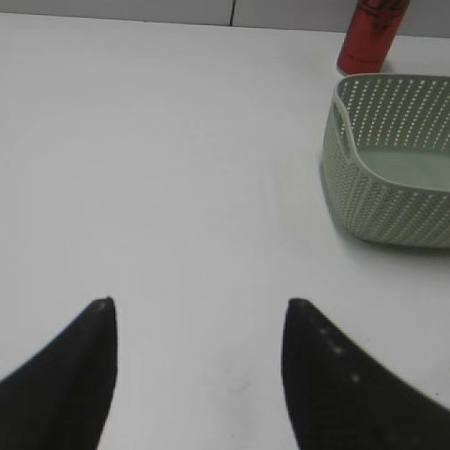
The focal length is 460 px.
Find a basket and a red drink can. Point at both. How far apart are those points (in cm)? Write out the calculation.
Basket: pixel (407, 150), depth ≈ 48.0 cm
Red drink can: pixel (375, 22), depth ≈ 52.8 cm
Offset in the image plane ≈ 15.2 cm
Depth offset = 52.8 − 48.0 = 4.8 cm
Distance = √(offset in the image plane² + depth offset²) = √(15.2² + 4.8²) = 15.9 cm
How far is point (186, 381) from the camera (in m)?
0.313
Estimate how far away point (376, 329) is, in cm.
34.4
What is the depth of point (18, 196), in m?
0.415
